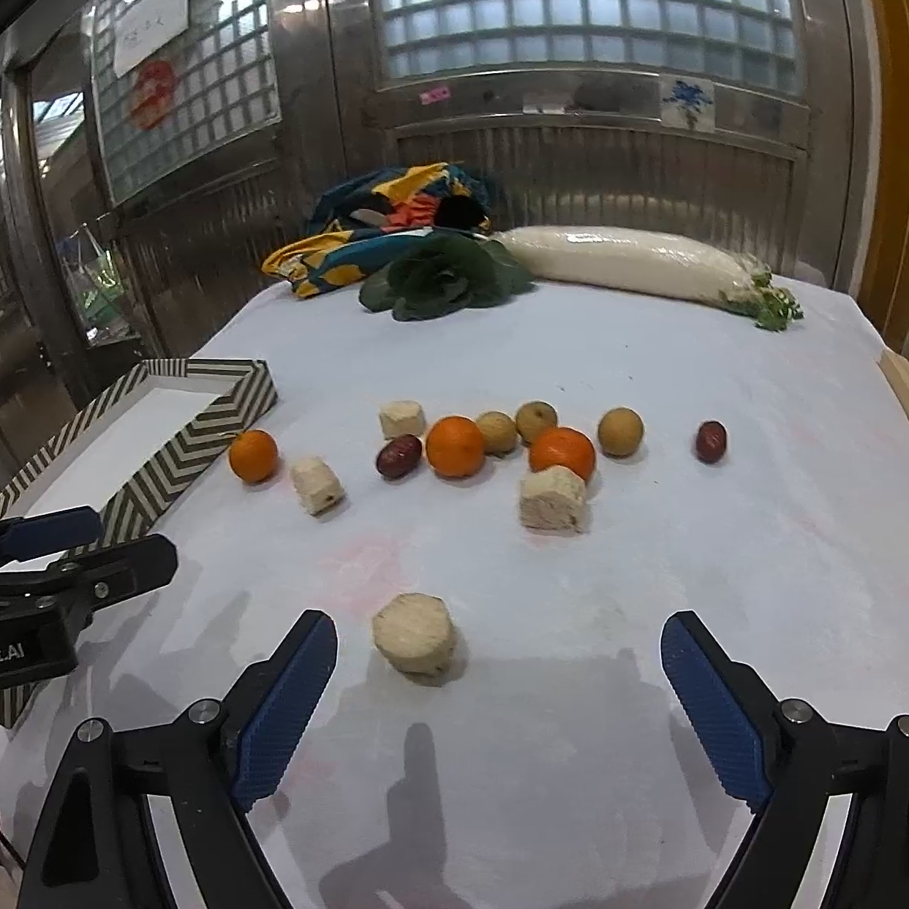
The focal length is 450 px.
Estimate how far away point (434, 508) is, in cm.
23.0
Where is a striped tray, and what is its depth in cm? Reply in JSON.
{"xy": [164, 476], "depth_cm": 23.8}
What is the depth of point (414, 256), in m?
0.375
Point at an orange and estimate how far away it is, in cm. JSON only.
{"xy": [453, 440], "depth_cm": 22.8}
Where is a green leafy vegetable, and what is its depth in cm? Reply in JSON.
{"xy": [453, 271], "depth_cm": 42.0}
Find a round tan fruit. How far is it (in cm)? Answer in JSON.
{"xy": [619, 430], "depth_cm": 23.4}
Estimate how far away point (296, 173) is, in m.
0.592
